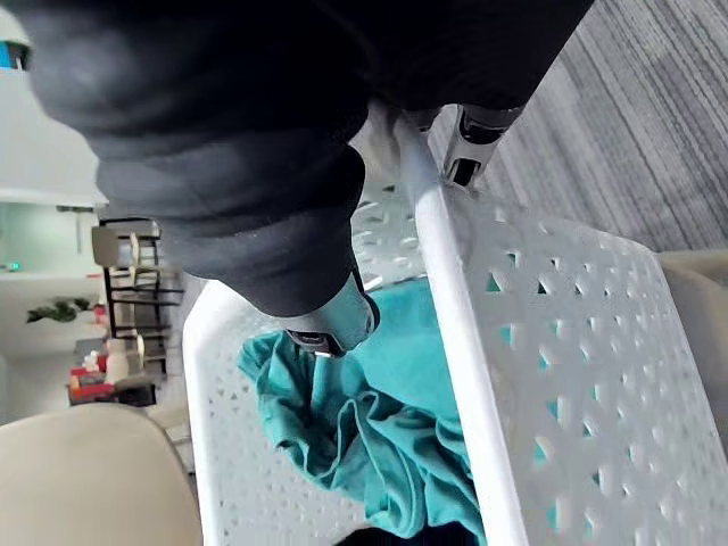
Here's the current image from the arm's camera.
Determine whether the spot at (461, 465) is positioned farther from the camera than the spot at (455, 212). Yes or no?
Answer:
Yes
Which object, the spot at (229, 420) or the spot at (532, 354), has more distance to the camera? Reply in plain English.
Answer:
The spot at (229, 420) sits farther back.
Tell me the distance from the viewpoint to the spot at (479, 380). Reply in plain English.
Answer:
7.8 cm or so.
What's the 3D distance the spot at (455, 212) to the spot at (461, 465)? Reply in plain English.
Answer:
Around 13.4 cm, point to point.
